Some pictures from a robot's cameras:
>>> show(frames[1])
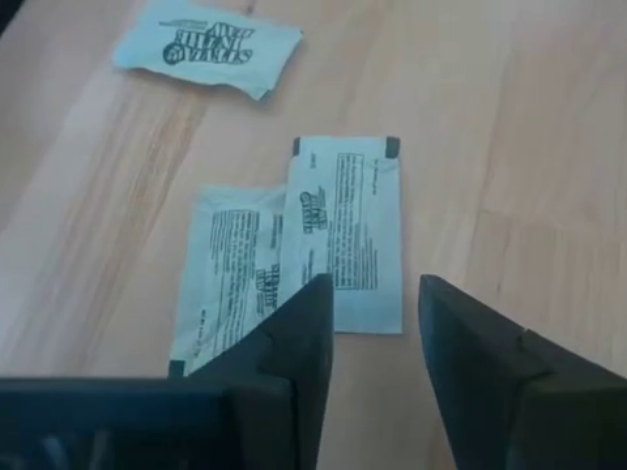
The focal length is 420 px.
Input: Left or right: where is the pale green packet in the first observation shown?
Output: left
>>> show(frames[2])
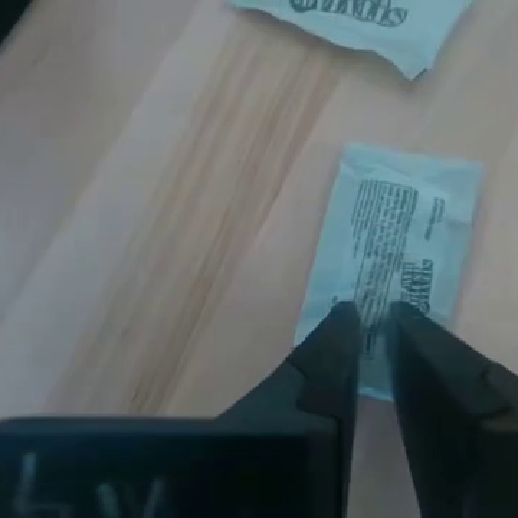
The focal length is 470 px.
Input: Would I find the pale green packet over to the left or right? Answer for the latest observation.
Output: right
